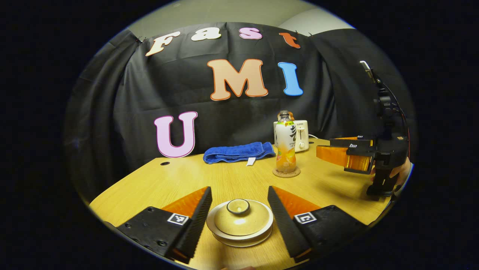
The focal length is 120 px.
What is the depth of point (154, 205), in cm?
18.9
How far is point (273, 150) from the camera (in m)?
0.627
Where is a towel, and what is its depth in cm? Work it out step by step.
Pixel: (230, 154)
Edge pixels: (203, 157), (272, 148)
Span in pixels = √((272 - 203)² + (157 - 148)²) = 70 px
Actual span ≈ 35.4 cm
Distance = focal length · actual span / span in pixels = 120 · 35.4 / 70 = 60.7 cm
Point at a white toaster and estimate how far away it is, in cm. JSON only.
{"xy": [301, 145], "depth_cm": 49.6}
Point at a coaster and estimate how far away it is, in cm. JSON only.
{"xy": [286, 175], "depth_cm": 31.1}
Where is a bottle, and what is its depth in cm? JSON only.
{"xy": [285, 128], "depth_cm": 30.3}
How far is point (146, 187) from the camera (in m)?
0.271
